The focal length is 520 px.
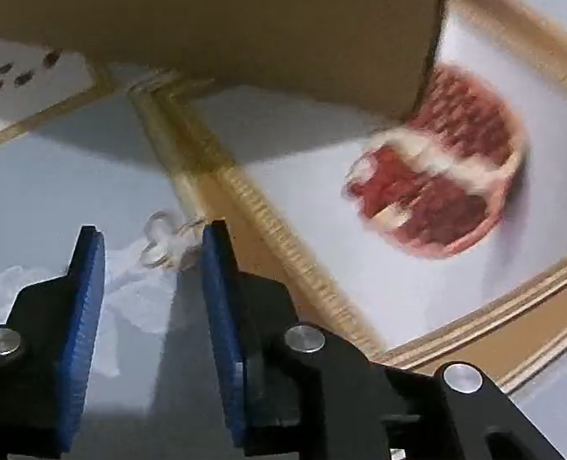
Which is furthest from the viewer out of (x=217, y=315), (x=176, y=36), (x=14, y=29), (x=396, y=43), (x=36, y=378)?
(x=14, y=29)

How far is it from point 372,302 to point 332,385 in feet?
0.162

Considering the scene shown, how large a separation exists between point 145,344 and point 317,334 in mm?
53

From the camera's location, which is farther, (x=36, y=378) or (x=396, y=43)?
(x=396, y=43)

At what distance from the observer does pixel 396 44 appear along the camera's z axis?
11.8cm

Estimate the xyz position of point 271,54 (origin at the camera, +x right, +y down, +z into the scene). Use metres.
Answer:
(-0.002, -0.047, 0.135)

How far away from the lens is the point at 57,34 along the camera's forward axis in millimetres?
157

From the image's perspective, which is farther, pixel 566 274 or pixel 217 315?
pixel 566 274

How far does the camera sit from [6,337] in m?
0.074

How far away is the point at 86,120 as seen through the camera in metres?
0.153

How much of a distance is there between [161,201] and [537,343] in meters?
0.106

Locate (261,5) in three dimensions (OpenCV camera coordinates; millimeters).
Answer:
(-4, -54, 118)

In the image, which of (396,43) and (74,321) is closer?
(74,321)

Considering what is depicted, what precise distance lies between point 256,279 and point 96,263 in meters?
0.034

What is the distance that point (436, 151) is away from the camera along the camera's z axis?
140mm

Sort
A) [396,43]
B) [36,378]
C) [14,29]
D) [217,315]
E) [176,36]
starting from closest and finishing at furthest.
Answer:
[36,378], [217,315], [396,43], [176,36], [14,29]

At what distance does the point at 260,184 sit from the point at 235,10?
0.153 ft

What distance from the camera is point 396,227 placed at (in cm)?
13.2

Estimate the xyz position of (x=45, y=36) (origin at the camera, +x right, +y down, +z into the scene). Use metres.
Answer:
(-0.084, -0.068, 0.161)

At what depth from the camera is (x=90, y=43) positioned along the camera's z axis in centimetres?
15.7

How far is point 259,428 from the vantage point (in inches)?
2.95

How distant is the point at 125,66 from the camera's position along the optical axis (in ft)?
0.530

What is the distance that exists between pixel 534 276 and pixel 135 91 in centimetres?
13.1
